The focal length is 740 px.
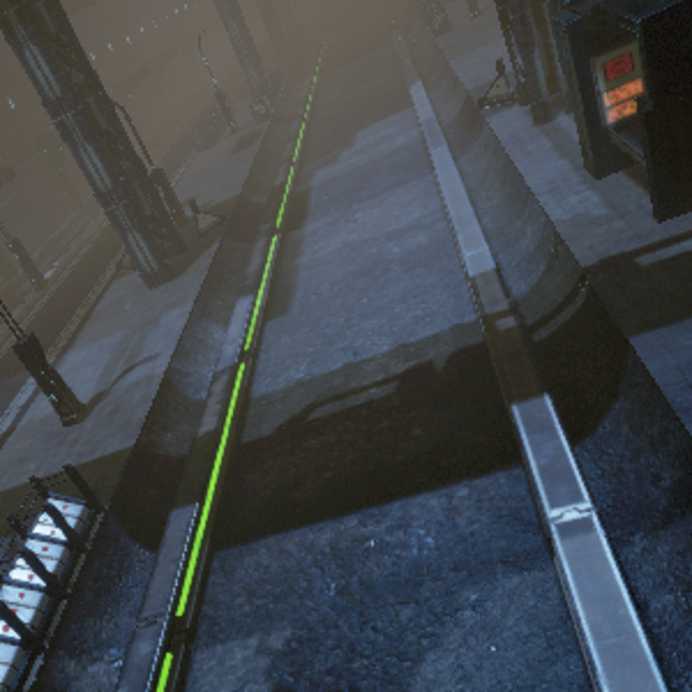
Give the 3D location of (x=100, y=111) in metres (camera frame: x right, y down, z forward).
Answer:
(-8.53, -7.79, 26.33)

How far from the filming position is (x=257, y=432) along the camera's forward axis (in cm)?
1692

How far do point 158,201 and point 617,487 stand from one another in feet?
69.5

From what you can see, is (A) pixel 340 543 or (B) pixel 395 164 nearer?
(A) pixel 340 543

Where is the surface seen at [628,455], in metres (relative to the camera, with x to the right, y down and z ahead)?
(4.16, 1.72, 11.39)

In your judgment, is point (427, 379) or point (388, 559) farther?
point (427, 379)

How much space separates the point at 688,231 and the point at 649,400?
481cm

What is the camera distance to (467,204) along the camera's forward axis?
22.1 m

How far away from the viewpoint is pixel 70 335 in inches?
1016

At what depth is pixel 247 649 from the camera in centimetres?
1095

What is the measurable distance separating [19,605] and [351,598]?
5.65m

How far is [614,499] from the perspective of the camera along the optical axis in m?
11.0

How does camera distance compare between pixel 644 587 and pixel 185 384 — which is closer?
pixel 644 587

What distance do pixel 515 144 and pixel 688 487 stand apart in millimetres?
15707

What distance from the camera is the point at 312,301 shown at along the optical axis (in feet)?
74.0

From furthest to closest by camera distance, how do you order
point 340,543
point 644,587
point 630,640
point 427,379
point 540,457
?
point 427,379
point 340,543
point 540,457
point 644,587
point 630,640

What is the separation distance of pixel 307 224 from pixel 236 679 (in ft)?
69.5

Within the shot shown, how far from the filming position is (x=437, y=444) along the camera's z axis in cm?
1394

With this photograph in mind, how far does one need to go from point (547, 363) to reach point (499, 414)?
1.54m

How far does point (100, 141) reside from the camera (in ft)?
79.7

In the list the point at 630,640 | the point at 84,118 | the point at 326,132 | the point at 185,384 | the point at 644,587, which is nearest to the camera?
the point at 630,640

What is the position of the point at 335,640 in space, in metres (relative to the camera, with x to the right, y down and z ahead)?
(-0.16, 4.41, 10.50)

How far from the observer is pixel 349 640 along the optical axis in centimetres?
1041
